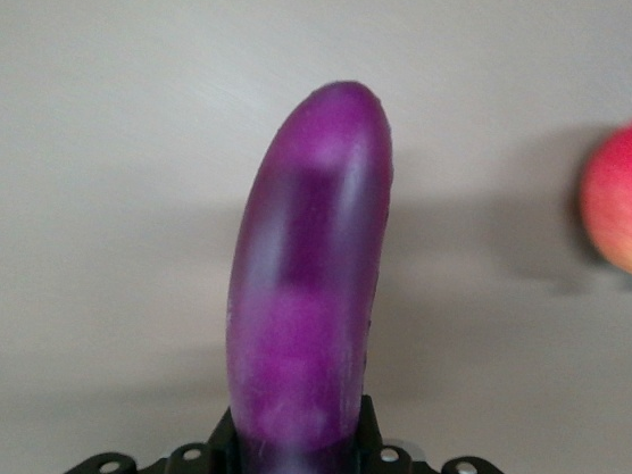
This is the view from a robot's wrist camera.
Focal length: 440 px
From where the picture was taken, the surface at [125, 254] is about 23cm away.
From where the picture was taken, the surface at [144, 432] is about 25cm away.
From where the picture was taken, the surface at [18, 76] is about 22cm away.
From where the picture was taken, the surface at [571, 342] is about 23cm away.
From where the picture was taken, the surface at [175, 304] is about 23cm away.
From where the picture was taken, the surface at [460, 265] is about 23cm away.
